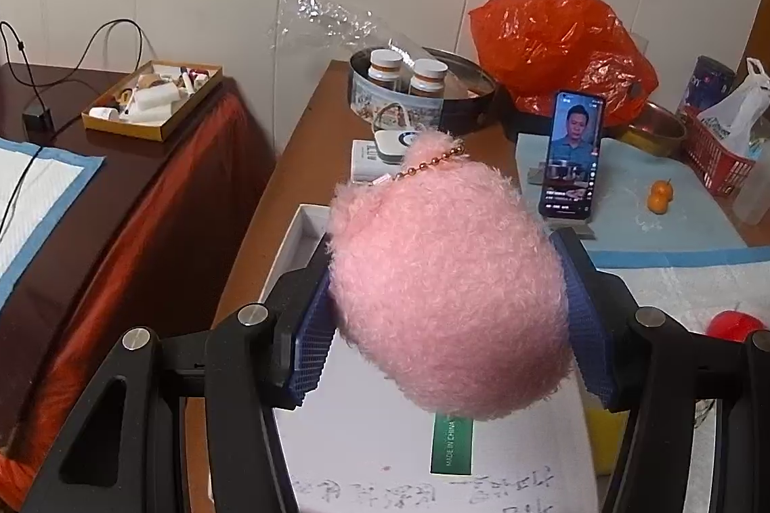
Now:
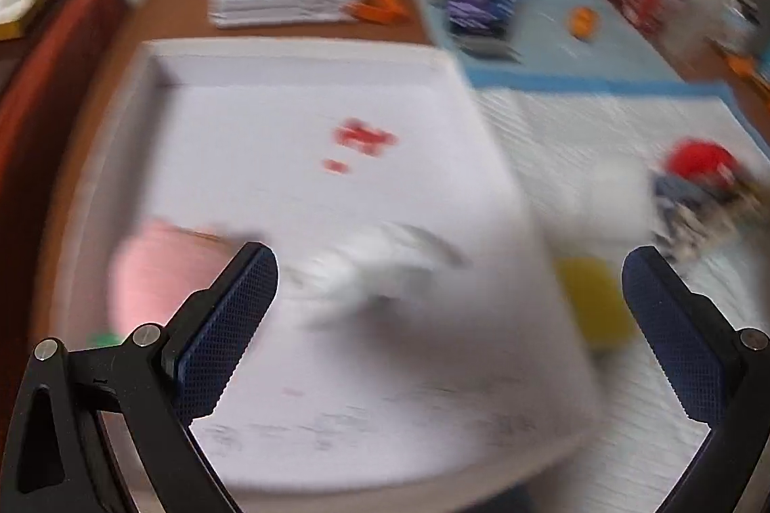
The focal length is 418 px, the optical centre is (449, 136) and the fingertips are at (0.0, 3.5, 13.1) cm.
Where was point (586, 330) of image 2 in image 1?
[597, 457]
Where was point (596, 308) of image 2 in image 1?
[606, 443]
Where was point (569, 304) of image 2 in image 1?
[590, 436]
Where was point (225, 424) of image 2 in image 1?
[335, 481]
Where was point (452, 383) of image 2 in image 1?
[498, 478]
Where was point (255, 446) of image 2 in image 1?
[348, 496]
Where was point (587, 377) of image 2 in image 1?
[593, 487]
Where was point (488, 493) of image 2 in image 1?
out of view
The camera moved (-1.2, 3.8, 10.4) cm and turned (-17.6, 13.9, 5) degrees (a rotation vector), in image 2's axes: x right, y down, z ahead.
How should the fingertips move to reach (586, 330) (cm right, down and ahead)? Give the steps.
Match in image 1: (597, 457)
Lens distortion: too large to triangulate
Depth by eye ≈ 20.6 cm
Right of the camera ≈ 7.7 cm
Down from the camera ≈ 10.9 cm
From the fingertips = (right, down, depth) - fingertips = (7.7, 10.9, 20.6) - (0.0, 3.5, 13.1) = (7.7, 7.4, 7.5) cm
Between the fingers? no
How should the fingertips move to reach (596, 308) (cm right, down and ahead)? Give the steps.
Match in image 1: (606, 443)
Lens distortion: too large to triangulate
Depth by eye ≈ 21.7 cm
Right of the camera ≈ 8.5 cm
Down from the camera ≈ 10.0 cm
From the fingertips = (right, down, depth) - fingertips = (8.5, 10.0, 21.7) - (0.0, 3.5, 13.1) = (8.5, 6.5, 8.6) cm
Between the fingers? no
